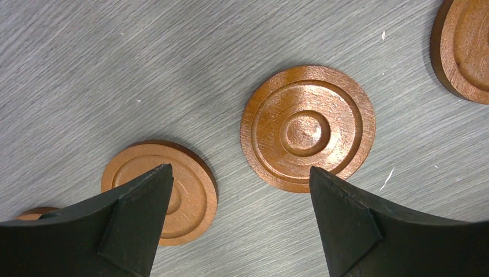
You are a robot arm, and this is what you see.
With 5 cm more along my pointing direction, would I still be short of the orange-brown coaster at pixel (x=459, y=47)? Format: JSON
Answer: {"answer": true}
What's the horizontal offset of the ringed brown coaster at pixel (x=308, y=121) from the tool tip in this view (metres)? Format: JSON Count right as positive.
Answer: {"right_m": 0.06}
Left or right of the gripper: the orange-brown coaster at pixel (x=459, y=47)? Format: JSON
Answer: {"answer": "right"}
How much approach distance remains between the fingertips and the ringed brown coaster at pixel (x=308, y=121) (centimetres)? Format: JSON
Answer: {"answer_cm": 6}
